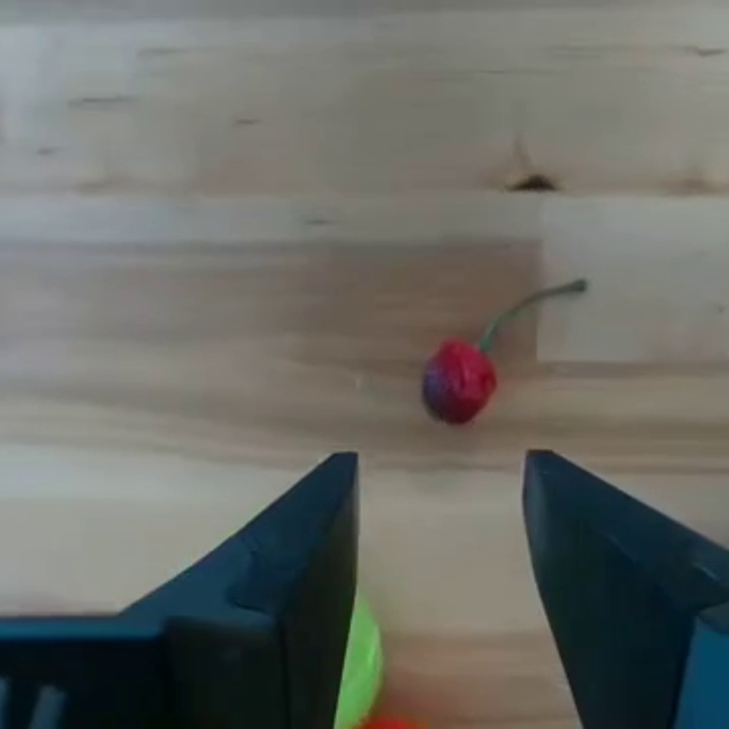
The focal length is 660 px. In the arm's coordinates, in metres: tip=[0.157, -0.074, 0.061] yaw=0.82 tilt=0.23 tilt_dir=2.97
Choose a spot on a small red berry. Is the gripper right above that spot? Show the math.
Small red berry: pixel (458, 385)
Where the gripper would land: (462, 395)
Error right in the picture ≈ -0.001 m
Error up in the picture ≈ 0.002 m
Picture right, in the arm's axes = (cos(yaw), sin(yaw)) = (cos(0.82), sin(0.82)) = (0.682, 0.731)
Picture up, in the arm's axes = (-sin(yaw), cos(yaw)) = (-0.731, 0.682)
Move = error right × picture right + error up × picture up = -0.001 × (0.682, 0.731) + 0.002 × (-0.731, 0.682) = (-0.002, 0.001) m
Target = tip + move = (0.157, -0.074) + (-0.002, 0.001) = (0.155, -0.073) m
Length of the move = √((-0.002)² + 0.001²) = 0.002 m
Lined up (within 0.02 m)? 0.002 < 0.02, so yes
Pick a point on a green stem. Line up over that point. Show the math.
Green stem: pixel (574, 286)
Where the gripper would land: (462, 395)
Error right in the picture ≈ 0.030 m
Error up in the picture ≈ 0.028 m
Picture right, in the arm's axes = (cos(yaw), sin(yaw)) = (cos(0.82), sin(0.82)) = (0.682, 0.731)
Picture up, in the arm's axes = (-sin(yaw), cos(yaw)) = (-0.731, 0.682)
Move = error right × picture right + error up × picture up = 0.030 × (0.682, 0.731) + 0.028 × (-0.731, 0.682) = (0.000, 0.041) m
Target = tip + move = (0.157, -0.074) + (0.000, 0.041) = (0.157, -0.033) m
Length of the move = √(0.000² + 0.041²) = 0.041 m
Already lined up (within 0.02 m)? 0.041 ≥ 0.02, so no
